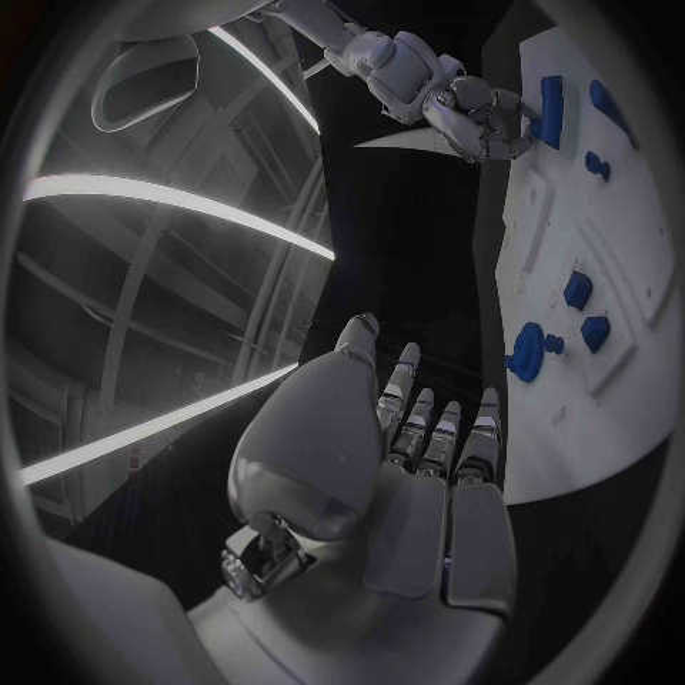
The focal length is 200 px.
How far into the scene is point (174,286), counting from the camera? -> 1366 millimeters
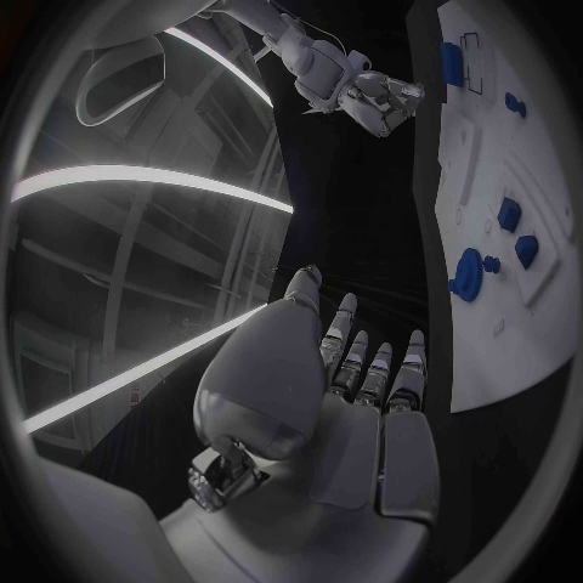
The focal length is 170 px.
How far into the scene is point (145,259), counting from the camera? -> 1359 millimeters
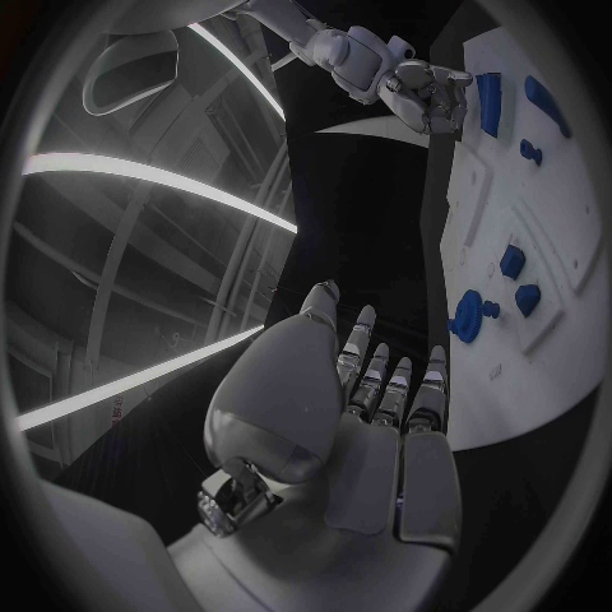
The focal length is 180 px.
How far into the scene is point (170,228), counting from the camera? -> 1449 millimeters
